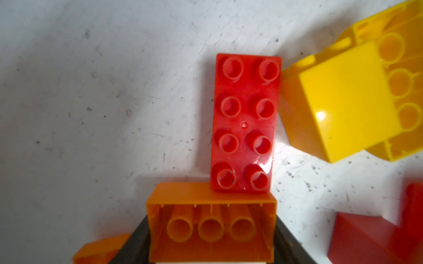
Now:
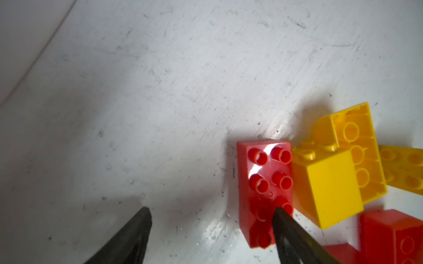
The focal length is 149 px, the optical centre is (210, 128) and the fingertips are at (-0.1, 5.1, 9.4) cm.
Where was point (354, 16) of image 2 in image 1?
out of view
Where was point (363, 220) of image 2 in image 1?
[411, 192]
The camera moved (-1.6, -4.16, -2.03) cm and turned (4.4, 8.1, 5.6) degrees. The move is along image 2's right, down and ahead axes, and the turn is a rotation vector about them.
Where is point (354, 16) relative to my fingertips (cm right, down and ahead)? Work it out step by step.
Same point in image 1: out of view, so can't triangulate
Estimated depth ≈ 12.6 cm
Right of the camera ≈ 12.3 cm
Down from the camera ≈ -9.0 cm
From the fingertips = (right, down, depth) - fingertips = (12.3, -9.0, 12.6) - (-0.1, 5.1, 9.4) = (12.4, -14.1, 3.2) cm
Would closing now pinch that exact spot? no
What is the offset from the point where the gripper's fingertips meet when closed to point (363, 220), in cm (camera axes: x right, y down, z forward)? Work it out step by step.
Same point in image 1: (411, 192)
Lens distortion: small
With the camera's turn undone = (411, 192) rotated by (-4.4, -8.1, -5.6) degrees = (370, 178)
Shift in y = 178 - 220 = -42 px
Pixels from centre = 178 - 128 = 50 px
Depth = (focal length · move down - pixels from centre · move ahead) / shift = (149 · (-4.16) - 50 · (-2.03)) / (-42) = (-619.84 - (-101.5)) / (-42) = -518.34 / (-42) = 12.3 cm
Right of the camera ≈ 12.7 cm
Down from the camera ≈ 7.1 cm
From the fingertips = (right, down, depth) - fingertips = (12.7, 7.1, 12.3) - (-0.1, 5.1, 9.4) = (12.8, 2.0, 2.9) cm
Would closing now pinch that exact spot? no
